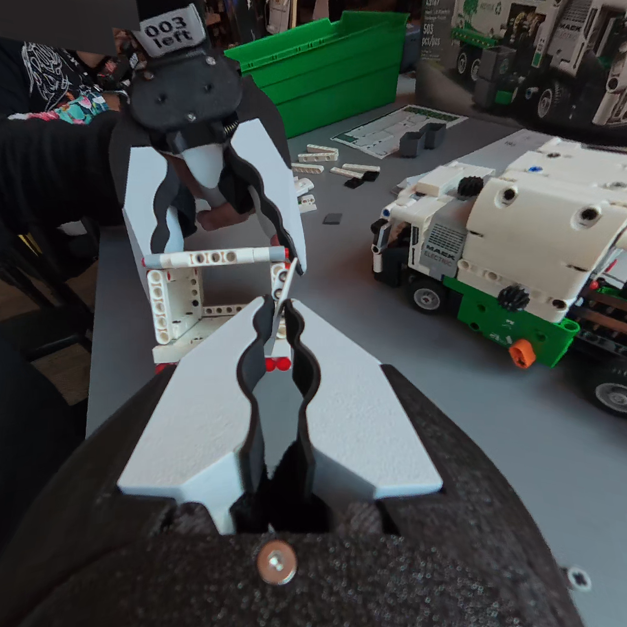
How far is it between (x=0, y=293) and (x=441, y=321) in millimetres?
2283

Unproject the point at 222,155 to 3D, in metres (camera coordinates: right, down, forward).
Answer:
(-0.064, -0.108, 0.230)

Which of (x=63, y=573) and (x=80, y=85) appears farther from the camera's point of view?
(x=80, y=85)

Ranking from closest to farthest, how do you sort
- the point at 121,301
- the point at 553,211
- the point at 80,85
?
1. the point at 553,211
2. the point at 121,301
3. the point at 80,85

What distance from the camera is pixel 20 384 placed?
10.35 inches

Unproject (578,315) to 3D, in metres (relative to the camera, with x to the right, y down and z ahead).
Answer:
(0.141, 0.002, 0.192)

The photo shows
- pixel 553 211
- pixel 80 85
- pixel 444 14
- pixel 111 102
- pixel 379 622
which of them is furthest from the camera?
pixel 80 85

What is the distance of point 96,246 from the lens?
0.838m

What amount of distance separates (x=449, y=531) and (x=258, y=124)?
22.7 cm

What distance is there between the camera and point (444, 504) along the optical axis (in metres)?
0.061

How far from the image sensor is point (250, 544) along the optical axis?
48mm

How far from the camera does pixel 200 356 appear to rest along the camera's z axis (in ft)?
0.311

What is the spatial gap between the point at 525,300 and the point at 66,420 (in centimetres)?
38.5

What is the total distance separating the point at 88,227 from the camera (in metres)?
0.729

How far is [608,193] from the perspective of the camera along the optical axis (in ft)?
0.498

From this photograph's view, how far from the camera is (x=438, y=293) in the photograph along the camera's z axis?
0.750 ft

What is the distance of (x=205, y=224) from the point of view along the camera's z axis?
287mm

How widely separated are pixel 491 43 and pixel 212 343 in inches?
19.90

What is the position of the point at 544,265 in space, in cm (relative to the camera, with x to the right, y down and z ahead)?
(10.6, -2.2, 16.6)

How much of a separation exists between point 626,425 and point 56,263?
3.341ft

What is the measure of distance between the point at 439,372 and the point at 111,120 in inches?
14.01

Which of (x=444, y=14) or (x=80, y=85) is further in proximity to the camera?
(x=80, y=85)

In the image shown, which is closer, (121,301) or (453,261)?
(453,261)
